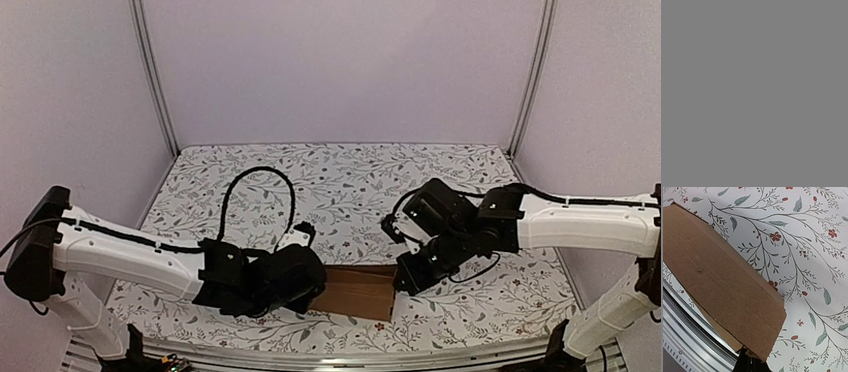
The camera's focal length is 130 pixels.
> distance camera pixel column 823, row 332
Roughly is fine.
0.17 metres
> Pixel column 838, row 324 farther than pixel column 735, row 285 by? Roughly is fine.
0.07 metres
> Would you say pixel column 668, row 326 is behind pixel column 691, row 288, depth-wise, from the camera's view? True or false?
True
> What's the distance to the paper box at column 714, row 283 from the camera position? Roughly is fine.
0.08 metres
